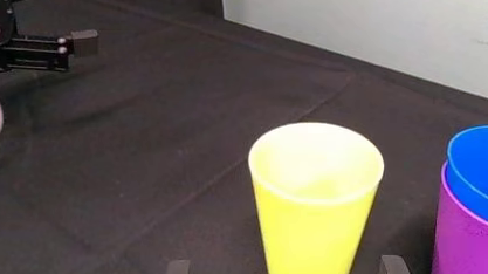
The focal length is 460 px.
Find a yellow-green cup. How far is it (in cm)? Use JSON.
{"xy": [317, 171], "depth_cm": 25.4}
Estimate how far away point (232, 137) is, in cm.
38.3
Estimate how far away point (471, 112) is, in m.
0.407
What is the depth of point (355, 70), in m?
0.481
